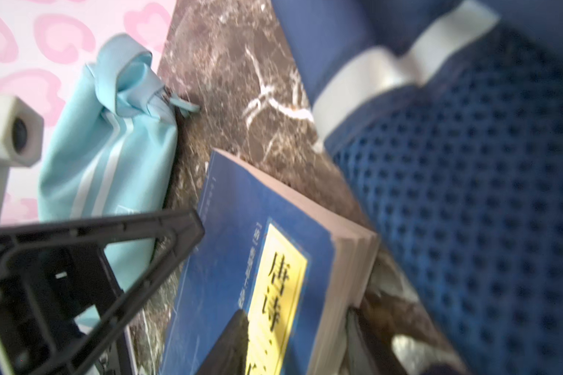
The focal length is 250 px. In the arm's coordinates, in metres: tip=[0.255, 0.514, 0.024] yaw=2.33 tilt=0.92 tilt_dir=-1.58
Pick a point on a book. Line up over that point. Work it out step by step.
Book: pixel (282, 259)
Going straight down, the gripper lands at: (293, 305)
Offset right in the picture ≈ -0.006 m
Offset up in the picture ≈ 0.015 m
Picture right, in the arm's axes = (cos(yaw), sin(yaw)) = (cos(2.33), sin(2.33)) = (-0.688, 0.725)
Picture up, in the arm's axes = (-sin(yaw), cos(yaw)) = (-0.725, -0.688)
Move = offset right * picture right + offset up * picture up = -0.006 * (-0.688, 0.725) + 0.015 * (-0.725, -0.688) = (-0.007, -0.015) m
Target = tip + move = (0.255, 0.514) + (-0.007, -0.015) = (0.248, 0.499) m
Distance to move = sqrt((-0.007)^2 + (-0.015)^2) = 0.017 m
Lined up already (within 0.02 m)? 0.017 < 0.02, so yes
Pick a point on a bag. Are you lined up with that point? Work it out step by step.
Bag: pixel (107, 161)
Going straight down, the gripper lands at: (293, 305)
Offset right in the picture ≈ -0.200 m
Offset up in the picture ≈ 0.067 m
Picture right, in the arm's axes = (cos(yaw), sin(yaw)) = (cos(2.33), sin(2.33)) = (-0.688, 0.725)
Picture up, in the arm's axes = (-sin(yaw), cos(yaw)) = (-0.725, -0.688)
Move = offset right * picture right + offset up * picture up = -0.200 * (-0.688, 0.725) + 0.067 * (-0.725, -0.688) = (0.089, -0.191) m
Target = tip + move = (0.255, 0.514) + (0.089, -0.191) = (0.344, 0.323) m
Distance to move = sqrt(0.089^2 + (-0.191)^2) = 0.211 m
Lined up (within 0.02 m)? 0.211 >= 0.02, so no
